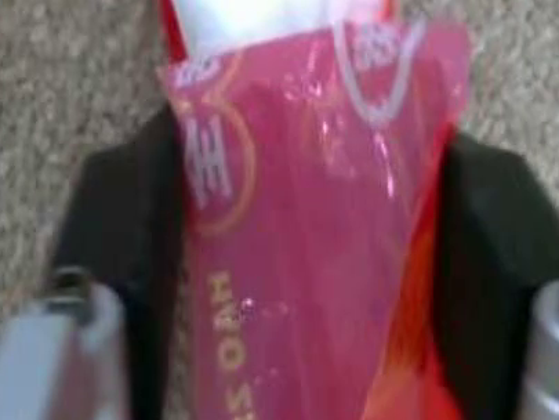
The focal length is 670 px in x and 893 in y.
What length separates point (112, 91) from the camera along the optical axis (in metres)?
0.130

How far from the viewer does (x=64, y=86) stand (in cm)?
12.7

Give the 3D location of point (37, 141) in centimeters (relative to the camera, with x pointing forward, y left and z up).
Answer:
(12.5, 4.6, 1.0)

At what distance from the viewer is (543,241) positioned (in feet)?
0.309

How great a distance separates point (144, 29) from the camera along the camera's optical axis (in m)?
0.132

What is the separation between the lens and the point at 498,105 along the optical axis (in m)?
0.163

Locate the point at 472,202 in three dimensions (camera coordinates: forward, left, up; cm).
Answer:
(10.1, -2.8, 0.1)

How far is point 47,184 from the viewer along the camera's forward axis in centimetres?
12.6

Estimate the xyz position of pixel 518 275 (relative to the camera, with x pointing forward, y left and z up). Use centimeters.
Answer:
(8.9, -3.0, -0.6)

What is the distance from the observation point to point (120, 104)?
0.431 ft

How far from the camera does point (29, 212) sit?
0.125 m

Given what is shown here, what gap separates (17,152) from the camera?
12.4 cm
